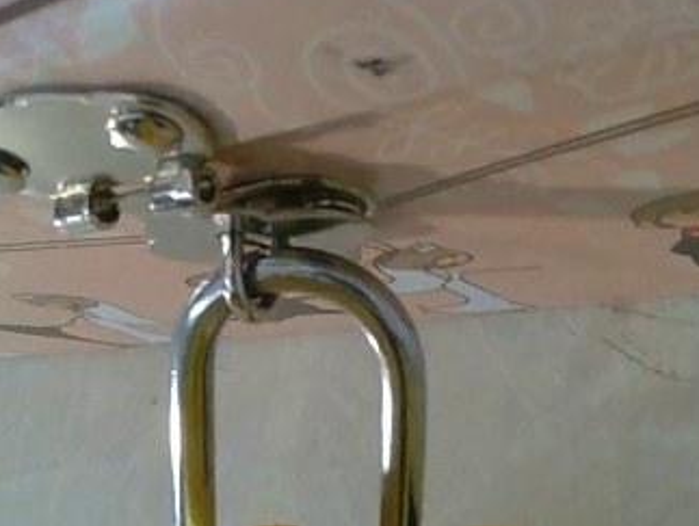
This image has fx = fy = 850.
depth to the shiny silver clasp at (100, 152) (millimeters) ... 64
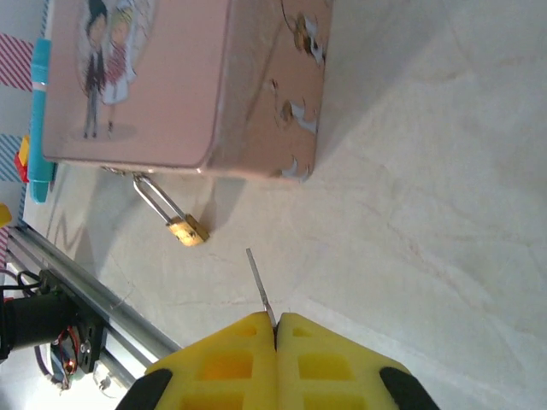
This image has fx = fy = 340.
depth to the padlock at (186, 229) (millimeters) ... 272
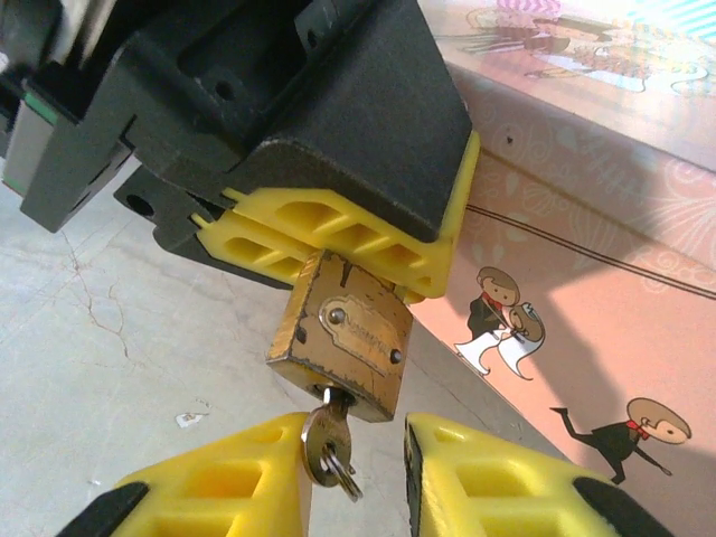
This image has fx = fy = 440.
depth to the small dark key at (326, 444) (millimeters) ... 80
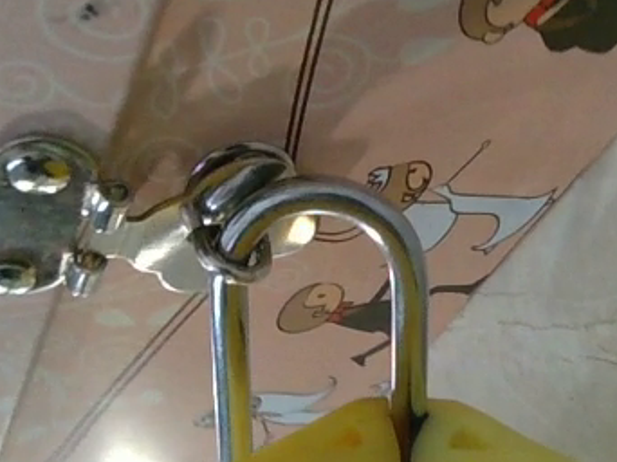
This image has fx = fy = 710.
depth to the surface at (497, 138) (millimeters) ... 93
